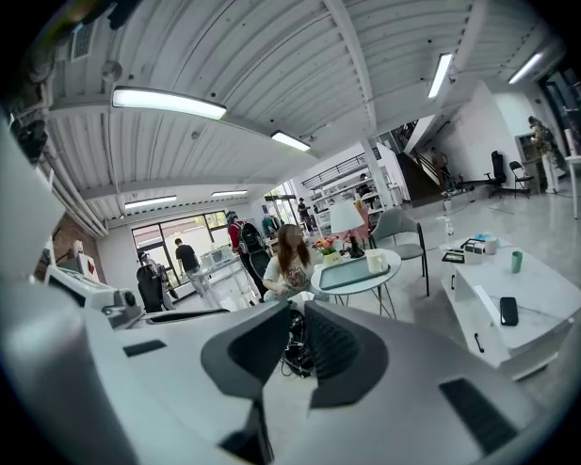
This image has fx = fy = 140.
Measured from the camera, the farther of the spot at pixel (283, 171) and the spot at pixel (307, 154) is the spot at pixel (283, 171).
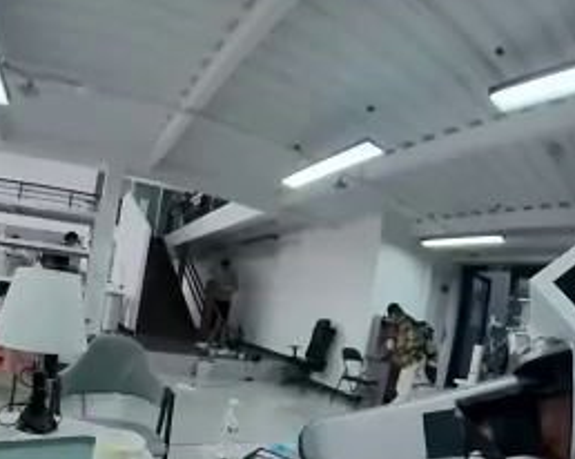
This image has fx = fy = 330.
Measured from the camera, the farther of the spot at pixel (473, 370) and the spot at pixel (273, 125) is the spot at pixel (273, 125).
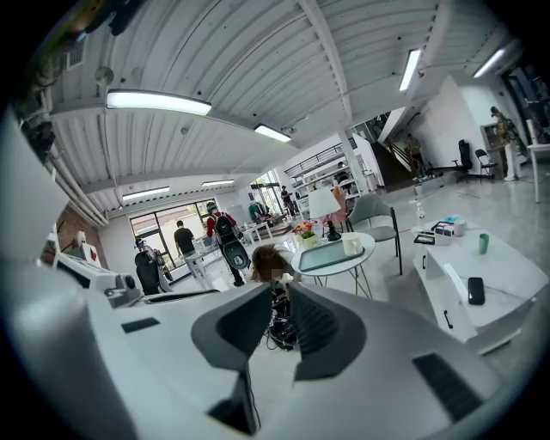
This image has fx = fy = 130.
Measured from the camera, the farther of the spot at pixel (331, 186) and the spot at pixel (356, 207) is the spot at pixel (331, 186).
